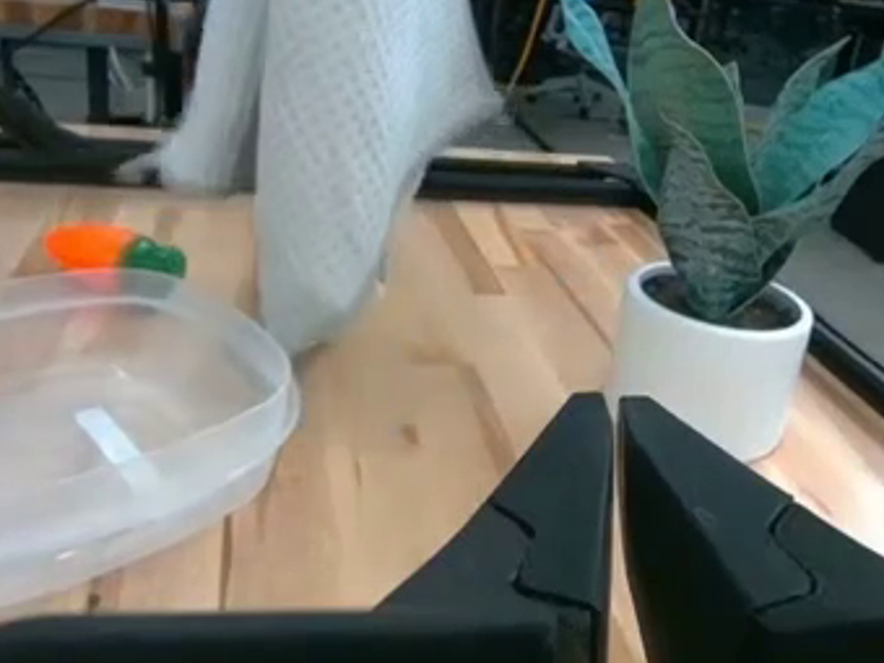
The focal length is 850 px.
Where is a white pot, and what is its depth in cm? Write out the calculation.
Location: (716, 370)
Endpoints: (616, 336), (797, 381)
Size in the image = √((797 - 616)² + (381 - 336)²) = 187 px
Real size ≈ 9.6 cm
Depth = focal length × real size / size in the image = 850 × 9.6 / 187 = 43.6 cm
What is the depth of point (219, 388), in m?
0.393
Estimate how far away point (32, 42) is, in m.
1.612
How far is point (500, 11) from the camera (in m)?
4.775
